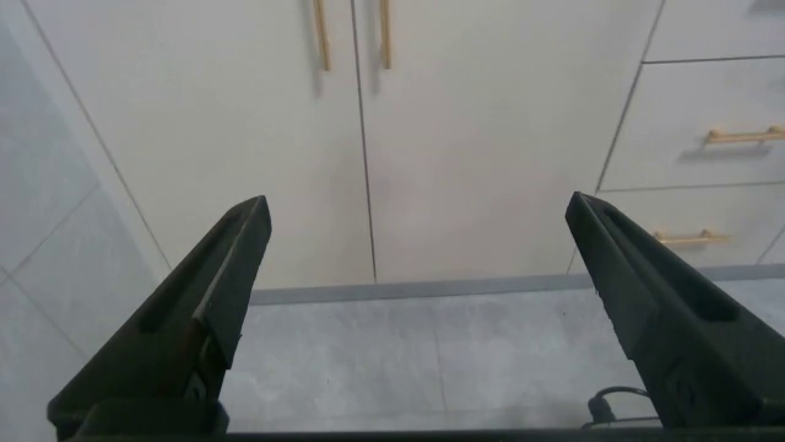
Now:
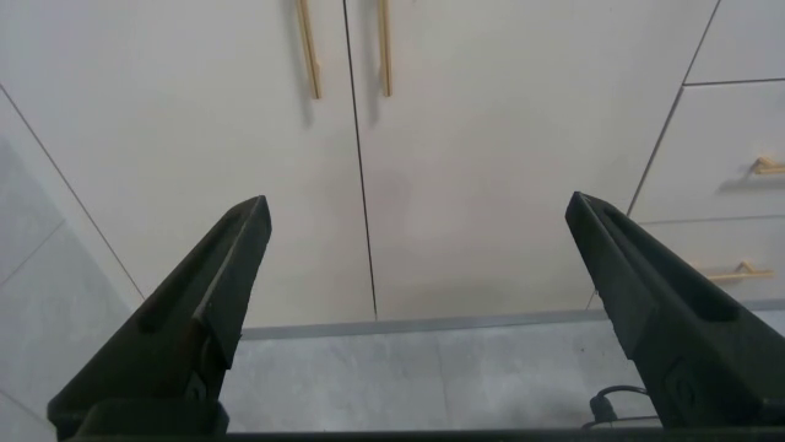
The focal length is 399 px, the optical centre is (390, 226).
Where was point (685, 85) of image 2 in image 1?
[643, 63]
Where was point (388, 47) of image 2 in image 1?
[388, 26]
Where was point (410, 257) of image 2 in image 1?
[406, 220]
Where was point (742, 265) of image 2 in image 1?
[705, 232]
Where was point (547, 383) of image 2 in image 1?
[531, 342]
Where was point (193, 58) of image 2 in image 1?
[221, 34]
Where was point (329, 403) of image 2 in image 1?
[332, 359]
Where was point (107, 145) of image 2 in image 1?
[142, 112]
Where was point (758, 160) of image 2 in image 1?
[711, 131]
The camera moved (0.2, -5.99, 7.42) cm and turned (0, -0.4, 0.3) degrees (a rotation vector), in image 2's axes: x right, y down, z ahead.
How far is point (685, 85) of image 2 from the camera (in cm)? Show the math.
In image 1: (643, 63)
Lens distortion: small
With the camera's turn undone = (643, 63) rotated by (0, 0.4, -0.3) degrees = (646, 61)
Shift in x = 646 - 685 = -39 px
Pixels from centre = 646 - 390 = 256 px
Depth = (focal length × move right - pixels from centre × move ahead) / shift = (399 × 0.2 - 256 × 7.42) / (-39) = (79.8 - 1899.52) / (-39) = -1819.72 / (-39) = 46.7 cm
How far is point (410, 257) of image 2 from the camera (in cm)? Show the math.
In image 1: (406, 220)
Lens distortion: small
With the camera's turn undone = (406, 220) rotated by (0, 0.4, -0.3) degrees = (409, 220)
Shift in y = 220 - 257 = -37 px
Pixels from centre = 220 - 226 = -6 px
Depth = (focal length × move down - pixels from centre × move ahead) / shift = (399 × (-5.99) - (-6) × 7.42) / (-37) = (-2390.01 - (-44.52)) / (-37) = -2345.49 / (-37) = 63.4 cm
